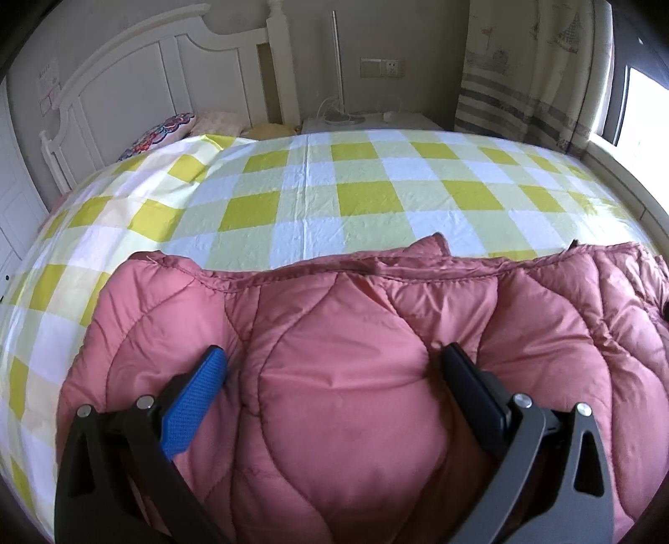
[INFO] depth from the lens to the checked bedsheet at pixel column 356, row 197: 0.252 m
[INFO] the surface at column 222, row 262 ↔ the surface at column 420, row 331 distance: 0.167 m
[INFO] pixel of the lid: can't see any lid
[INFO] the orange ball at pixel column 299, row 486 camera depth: orange ball not found
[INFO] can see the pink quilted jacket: yes
